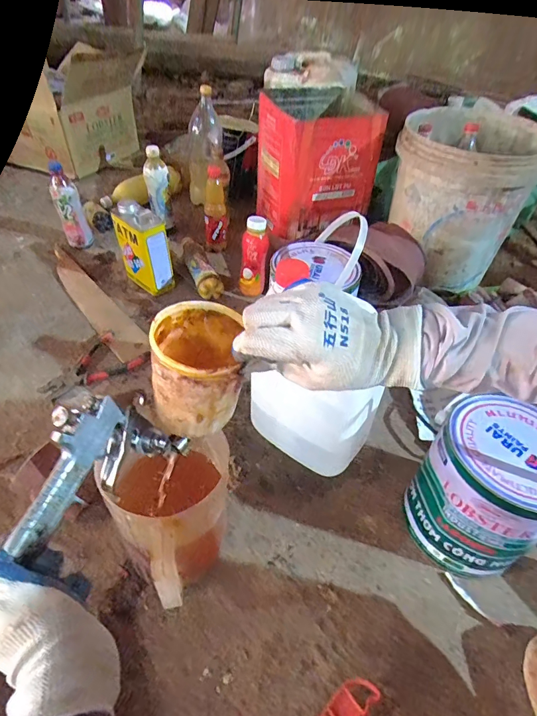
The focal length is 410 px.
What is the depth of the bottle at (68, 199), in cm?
103.5
